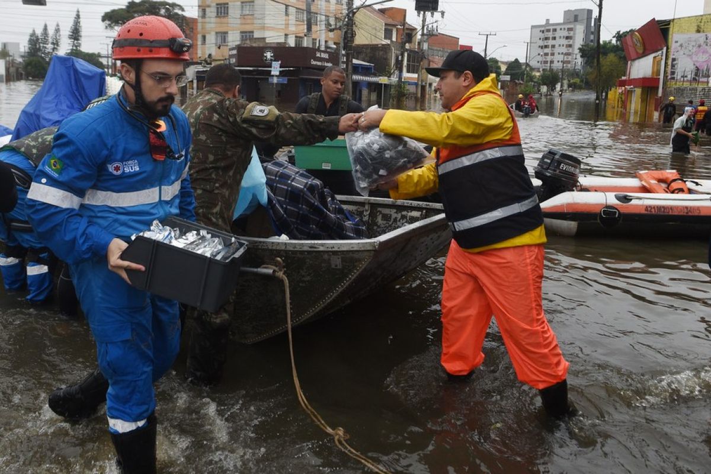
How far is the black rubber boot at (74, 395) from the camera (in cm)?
327.0
